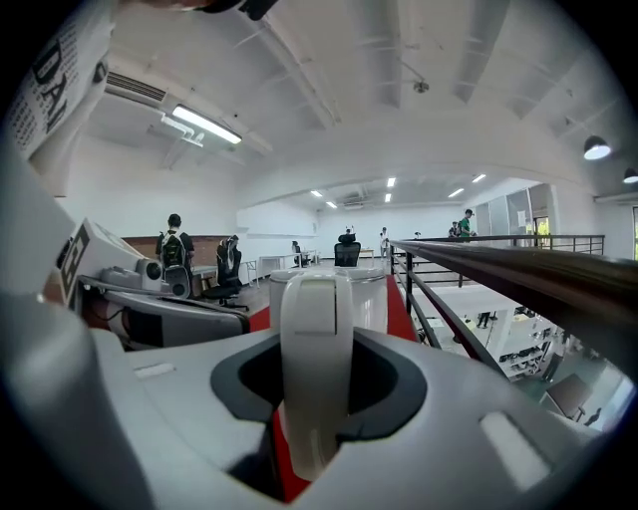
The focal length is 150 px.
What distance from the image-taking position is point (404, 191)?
15.100 ft

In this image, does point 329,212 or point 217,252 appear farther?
point 329,212

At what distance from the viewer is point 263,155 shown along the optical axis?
2.881 m

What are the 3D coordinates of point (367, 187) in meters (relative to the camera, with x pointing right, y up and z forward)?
(1.507, 2.205, 4.646)

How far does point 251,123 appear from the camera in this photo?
1.972 metres

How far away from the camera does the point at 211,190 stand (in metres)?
2.751

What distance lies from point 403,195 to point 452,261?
537.5 centimetres

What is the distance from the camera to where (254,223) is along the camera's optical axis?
3.887 meters

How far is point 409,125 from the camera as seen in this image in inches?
73.62

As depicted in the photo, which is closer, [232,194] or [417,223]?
[232,194]

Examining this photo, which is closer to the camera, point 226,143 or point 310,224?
point 226,143

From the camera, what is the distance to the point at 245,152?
2.767 m

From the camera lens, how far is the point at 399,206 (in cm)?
489.8

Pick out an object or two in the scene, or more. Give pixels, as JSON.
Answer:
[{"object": "handle", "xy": [317, 329]}]

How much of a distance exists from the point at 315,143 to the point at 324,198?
254.2 cm

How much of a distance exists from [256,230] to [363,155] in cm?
322.3

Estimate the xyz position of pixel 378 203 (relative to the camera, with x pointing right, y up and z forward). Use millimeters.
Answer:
(2027, 1810, 5071)

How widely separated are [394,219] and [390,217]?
16.1cm
